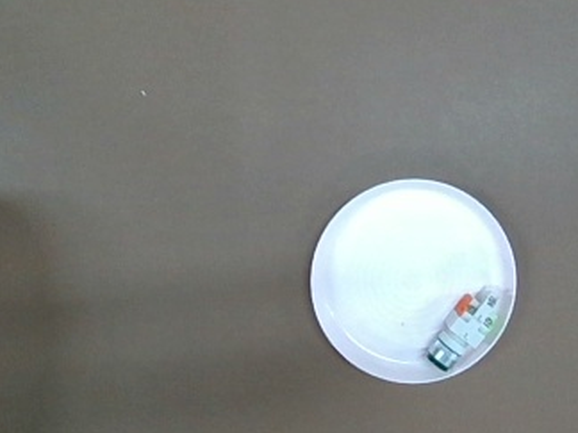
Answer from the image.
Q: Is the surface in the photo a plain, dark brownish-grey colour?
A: Yes, it is.
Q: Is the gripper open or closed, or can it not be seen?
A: The gripper can't be seen.
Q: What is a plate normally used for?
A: A plate is normally used for holding or serving food.
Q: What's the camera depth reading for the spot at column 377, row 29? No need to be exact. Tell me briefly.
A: Around 620 mm.
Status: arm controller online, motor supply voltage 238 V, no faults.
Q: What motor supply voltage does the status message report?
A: The motor supply voltage is reported as 238 V.
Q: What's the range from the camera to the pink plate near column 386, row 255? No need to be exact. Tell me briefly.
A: Close to 625 mm.
